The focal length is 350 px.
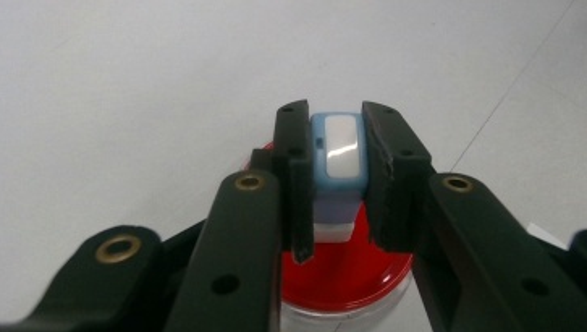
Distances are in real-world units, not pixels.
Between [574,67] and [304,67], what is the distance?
0.17 m

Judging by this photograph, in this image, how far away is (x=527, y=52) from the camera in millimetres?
208

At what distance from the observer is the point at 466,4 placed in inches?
8.88

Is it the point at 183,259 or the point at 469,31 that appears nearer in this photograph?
the point at 183,259

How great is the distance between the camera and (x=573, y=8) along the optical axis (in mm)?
232

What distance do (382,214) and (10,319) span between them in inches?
5.24

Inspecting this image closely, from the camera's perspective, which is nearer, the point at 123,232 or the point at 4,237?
the point at 123,232

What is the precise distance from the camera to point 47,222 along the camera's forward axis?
0.14 metres

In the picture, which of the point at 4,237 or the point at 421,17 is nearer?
the point at 4,237

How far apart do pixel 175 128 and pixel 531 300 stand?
152 millimetres

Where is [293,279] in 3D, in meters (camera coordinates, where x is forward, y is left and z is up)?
(0.125, 0.000, -0.040)

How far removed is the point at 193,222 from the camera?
0.479 feet

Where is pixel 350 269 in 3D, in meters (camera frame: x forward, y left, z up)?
(0.128, -0.021, -0.038)

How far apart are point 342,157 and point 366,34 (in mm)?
133

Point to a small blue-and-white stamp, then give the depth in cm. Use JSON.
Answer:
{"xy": [338, 161], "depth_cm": 9.9}

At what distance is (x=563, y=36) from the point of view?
0.22 m

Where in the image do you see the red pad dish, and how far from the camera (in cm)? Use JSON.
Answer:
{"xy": [348, 276], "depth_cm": 12.7}

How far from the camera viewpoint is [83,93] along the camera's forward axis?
0.565 feet

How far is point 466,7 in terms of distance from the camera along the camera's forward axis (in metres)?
0.22
